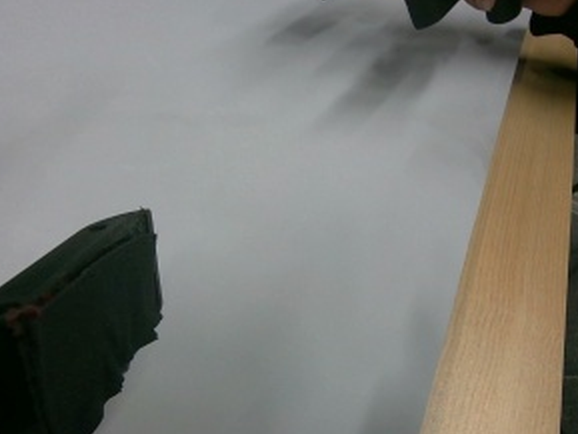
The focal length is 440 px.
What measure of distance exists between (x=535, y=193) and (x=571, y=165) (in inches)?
1.95

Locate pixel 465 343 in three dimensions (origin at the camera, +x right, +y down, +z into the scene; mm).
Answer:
(72, 52, 171)

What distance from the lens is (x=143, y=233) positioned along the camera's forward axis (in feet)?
0.28

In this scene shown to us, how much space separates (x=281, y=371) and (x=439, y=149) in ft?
0.49

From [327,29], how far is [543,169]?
176 mm

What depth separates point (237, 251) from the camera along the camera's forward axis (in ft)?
0.56

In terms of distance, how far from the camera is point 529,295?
0.19m

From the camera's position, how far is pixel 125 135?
0.687ft

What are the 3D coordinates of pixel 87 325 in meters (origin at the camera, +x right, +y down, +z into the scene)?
(-0.031, 0.017, 0.070)

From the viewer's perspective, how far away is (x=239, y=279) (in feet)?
0.53

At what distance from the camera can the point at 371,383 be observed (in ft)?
0.46

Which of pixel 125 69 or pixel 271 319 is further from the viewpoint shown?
pixel 125 69

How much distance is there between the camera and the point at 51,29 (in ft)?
0.88

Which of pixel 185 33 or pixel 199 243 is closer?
pixel 199 243

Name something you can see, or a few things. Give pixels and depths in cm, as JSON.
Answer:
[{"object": "counter", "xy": [507, 275], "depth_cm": 19.8}]

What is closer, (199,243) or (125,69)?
(199,243)

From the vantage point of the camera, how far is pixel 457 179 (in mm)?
213

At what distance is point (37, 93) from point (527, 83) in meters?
0.33
